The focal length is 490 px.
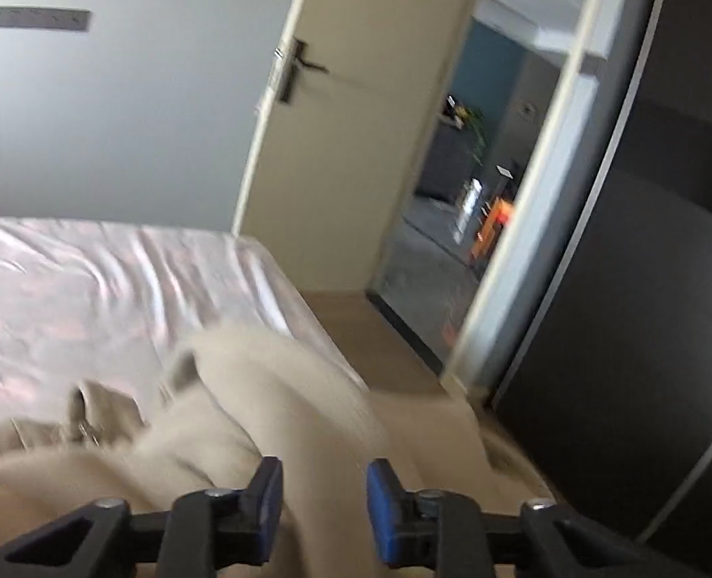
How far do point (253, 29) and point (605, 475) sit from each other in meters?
2.008

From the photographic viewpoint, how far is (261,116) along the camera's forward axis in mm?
1837

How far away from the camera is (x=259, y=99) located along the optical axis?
6.162ft

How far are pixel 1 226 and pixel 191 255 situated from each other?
498 mm

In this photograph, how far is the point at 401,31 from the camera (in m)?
1.904

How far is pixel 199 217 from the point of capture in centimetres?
200.4

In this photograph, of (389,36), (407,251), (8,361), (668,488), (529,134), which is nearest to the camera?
(8,361)

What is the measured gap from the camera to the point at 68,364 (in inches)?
25.84

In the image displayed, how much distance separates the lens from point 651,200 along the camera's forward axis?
1.300 m

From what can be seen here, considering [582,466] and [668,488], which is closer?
[668,488]

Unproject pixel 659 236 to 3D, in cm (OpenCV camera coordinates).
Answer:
(88.9, -17.8, 127.5)

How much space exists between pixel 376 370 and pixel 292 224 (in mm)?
694

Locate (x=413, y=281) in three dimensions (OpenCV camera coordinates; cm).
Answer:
(34.4, -4.5, 301.9)

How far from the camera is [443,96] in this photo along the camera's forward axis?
217.5cm

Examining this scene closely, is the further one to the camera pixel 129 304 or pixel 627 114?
pixel 627 114

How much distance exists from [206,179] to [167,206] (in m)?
0.192

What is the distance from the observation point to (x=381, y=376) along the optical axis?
186.1 cm
